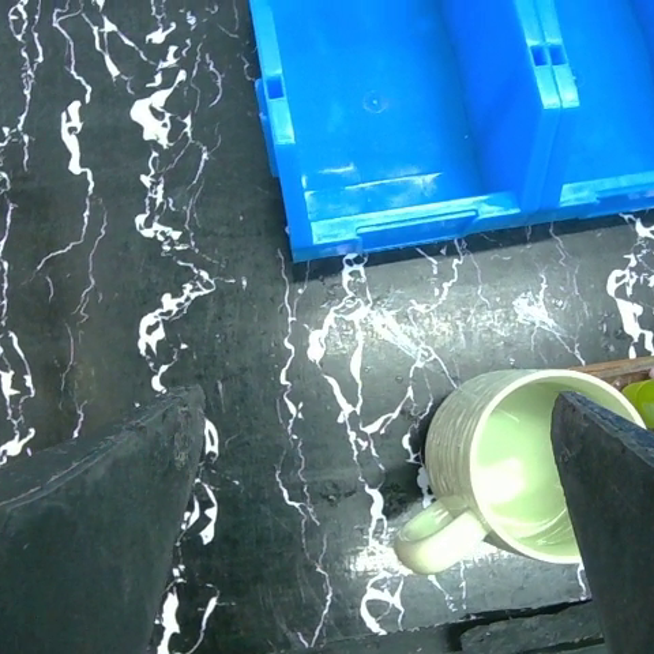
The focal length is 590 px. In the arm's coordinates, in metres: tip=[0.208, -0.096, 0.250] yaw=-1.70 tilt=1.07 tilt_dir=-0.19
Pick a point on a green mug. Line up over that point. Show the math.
Green mug: at (493, 473)
Spot straight below the gripper: (338, 427)
Error right in the picture ≈ 0.091 m
Error up in the picture ≈ -0.027 m
Picture right, in the arm's axes = (cos(yaw), sin(yaw)) = (cos(-1.70), sin(-1.70)) = (-0.129, -0.992)
Picture up, in the arm's axes = (-sin(yaw), cos(yaw)) = (0.992, -0.129)
Move = error right × picture right + error up × picture up = 0.091 × (-0.129, -0.992) + (-0.027) × (0.992, -0.129) = (-0.039, -0.087) m
Target = tip + move = (0.208, -0.096) + (-0.039, -0.087) = (0.169, -0.183) m
Distance to move = √((-0.039)² + (-0.087)²) = 0.095 m
Lined up already (within 0.02 m)? 0.095 ≥ 0.02, so no
